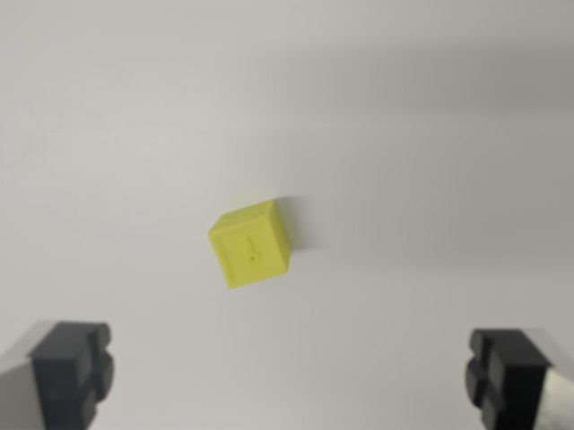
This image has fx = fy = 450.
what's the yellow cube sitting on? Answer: a pale, flat surface
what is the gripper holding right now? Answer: nothing
Using depth, how far is the cube @ (251, 250) from the plain white desk @ (430, 134) (cm)? Answer: 18.6 cm
Check whether the distance from the camera to the cube @ (251, 250) is below 90 cm. Return a boolean. Answer: true
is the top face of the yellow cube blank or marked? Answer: marked
